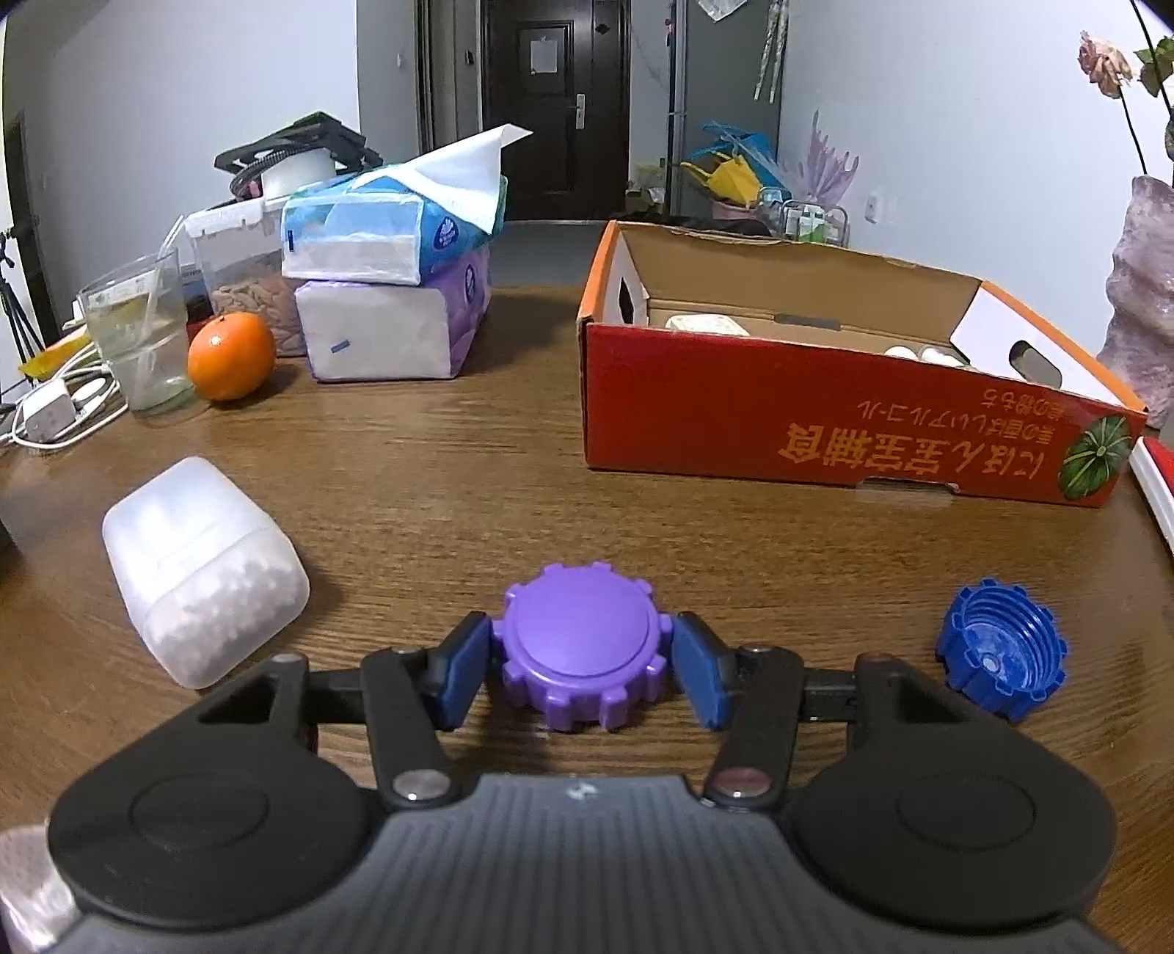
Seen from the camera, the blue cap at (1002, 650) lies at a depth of 15.5 cm.
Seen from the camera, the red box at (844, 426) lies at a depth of 21.8 cm.
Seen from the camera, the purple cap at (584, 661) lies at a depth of 13.7 cm.
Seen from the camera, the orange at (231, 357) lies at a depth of 29.0 cm.
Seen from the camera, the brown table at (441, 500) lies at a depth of 23.4 cm.
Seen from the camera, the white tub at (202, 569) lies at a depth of 14.7 cm.
